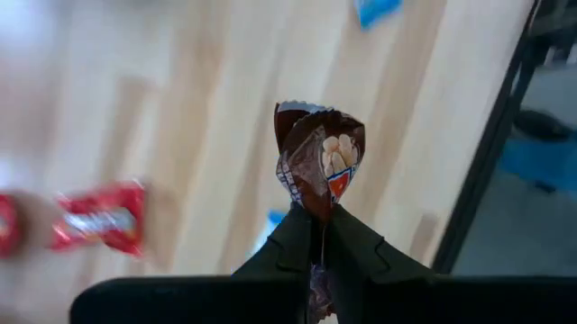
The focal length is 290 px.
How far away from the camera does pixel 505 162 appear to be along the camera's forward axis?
0.819ft

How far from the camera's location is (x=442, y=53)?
239 mm

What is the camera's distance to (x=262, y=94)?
0.252 metres

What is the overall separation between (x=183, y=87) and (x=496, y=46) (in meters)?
0.264

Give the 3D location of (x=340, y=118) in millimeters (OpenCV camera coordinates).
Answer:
(17, -16, 100)

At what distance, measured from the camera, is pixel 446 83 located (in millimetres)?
242

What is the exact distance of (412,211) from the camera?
259 mm

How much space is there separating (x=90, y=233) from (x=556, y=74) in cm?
40.8

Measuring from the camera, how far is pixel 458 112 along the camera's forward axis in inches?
9.65

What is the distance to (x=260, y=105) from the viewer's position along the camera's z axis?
0.253m

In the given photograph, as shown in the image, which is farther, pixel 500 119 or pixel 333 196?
pixel 500 119

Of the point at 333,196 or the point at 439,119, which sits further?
the point at 439,119

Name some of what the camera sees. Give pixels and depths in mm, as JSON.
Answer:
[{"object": "dark brown candy", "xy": [320, 157], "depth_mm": 94}]

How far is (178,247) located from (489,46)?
1.061 ft

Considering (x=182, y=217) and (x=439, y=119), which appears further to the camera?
(x=182, y=217)

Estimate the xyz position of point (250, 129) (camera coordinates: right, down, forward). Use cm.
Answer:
(-3.6, -3.1, 25.6)

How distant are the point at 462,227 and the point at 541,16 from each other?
0.175 metres

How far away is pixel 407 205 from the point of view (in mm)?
259
